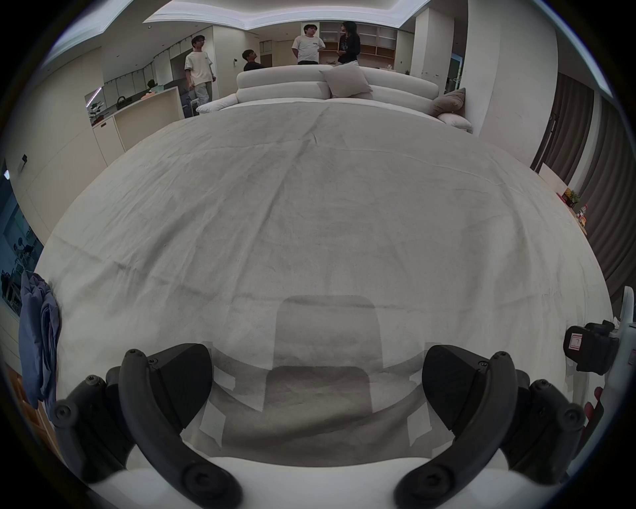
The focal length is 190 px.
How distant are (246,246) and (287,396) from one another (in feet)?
0.29

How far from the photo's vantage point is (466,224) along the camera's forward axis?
0.13 metres

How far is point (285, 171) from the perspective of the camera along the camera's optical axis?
0.554 feet

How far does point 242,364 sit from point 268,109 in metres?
0.60

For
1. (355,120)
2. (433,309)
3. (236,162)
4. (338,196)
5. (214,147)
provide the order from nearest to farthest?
(433,309), (338,196), (236,162), (214,147), (355,120)

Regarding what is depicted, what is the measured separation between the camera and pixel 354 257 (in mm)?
110

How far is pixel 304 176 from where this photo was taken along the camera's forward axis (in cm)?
16.2

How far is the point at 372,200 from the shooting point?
5.64 inches

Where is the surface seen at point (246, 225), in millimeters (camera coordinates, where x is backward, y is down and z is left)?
(-125, -21, 50)

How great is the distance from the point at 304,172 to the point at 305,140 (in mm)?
97

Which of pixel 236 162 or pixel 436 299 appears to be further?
pixel 236 162

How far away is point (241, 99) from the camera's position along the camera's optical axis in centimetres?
161.1

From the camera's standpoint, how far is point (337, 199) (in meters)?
0.14

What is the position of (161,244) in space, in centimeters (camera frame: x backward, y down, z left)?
(-11.5, -0.9, 12.3)

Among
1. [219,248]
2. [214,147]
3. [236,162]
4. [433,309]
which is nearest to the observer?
[433,309]

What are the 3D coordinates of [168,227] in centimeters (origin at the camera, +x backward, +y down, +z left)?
(-12.5, -2.3, 12.6)

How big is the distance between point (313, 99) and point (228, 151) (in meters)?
1.85

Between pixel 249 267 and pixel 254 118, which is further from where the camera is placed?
pixel 254 118

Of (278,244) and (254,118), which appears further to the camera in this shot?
(254,118)

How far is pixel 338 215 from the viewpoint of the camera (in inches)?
5.16

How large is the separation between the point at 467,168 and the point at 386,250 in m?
0.26

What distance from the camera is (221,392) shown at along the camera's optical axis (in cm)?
6.3
